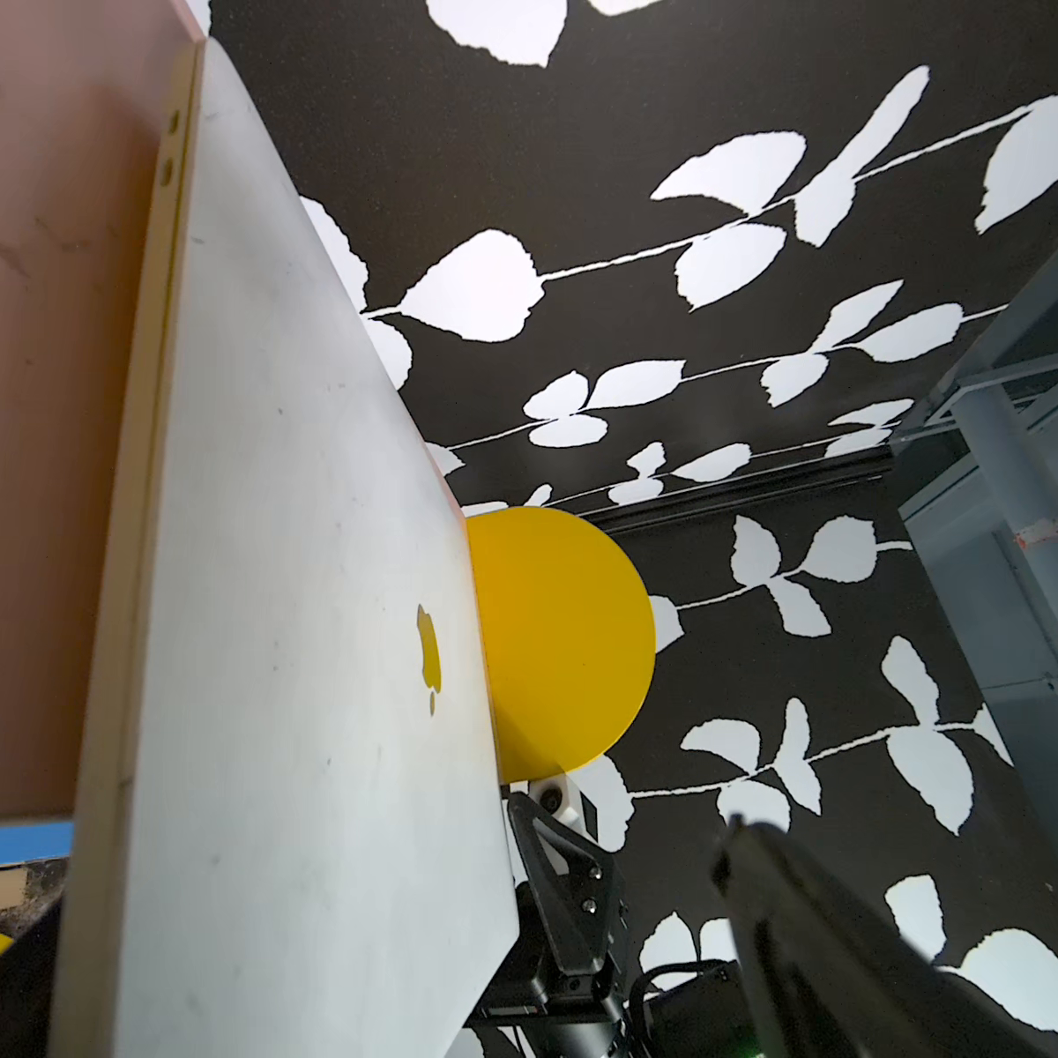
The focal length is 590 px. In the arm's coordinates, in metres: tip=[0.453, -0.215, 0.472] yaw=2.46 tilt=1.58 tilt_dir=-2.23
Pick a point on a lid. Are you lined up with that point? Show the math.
Lid: pixel (569, 644)
Where the gripper would land, going straight down: (301, 881)
Gap right in the picture: about 0.214 m
Gap up in the picture: about 0.309 m
Picture right, in the arm's axes = (cos(yaw), sin(yaw)) = (cos(2.46), sin(2.46)) = (-0.777, 0.630)
Picture up, in the arm's axes = (-sin(yaw), cos(yaw)) = (-0.630, -0.777)
Move = gap right * picture right + gap up * picture up = 0.214 * (-0.777, 0.630) + 0.309 * (-0.630, -0.777) = (-0.361, -0.105) m
Target = tip + move = (0.453, -0.215) + (-0.361, -0.105) = (0.092, -0.320) m
Distance to move = sqrt((-0.361)^2 + (-0.105)^2) = 0.376 m
Lined up (within 0.02 m)? 0.376 >= 0.02, so no
